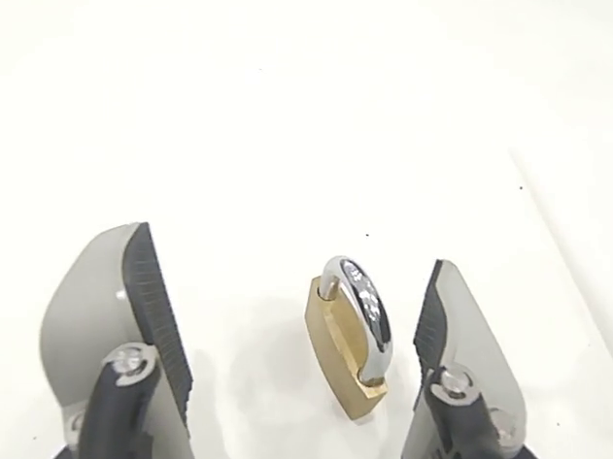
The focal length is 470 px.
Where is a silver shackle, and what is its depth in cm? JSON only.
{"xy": [342, 276], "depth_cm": 13.6}
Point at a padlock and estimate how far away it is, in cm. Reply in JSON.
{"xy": [346, 354], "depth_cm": 15.1}
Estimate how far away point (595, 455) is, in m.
0.171
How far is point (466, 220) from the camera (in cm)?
21.9
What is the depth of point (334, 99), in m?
0.255
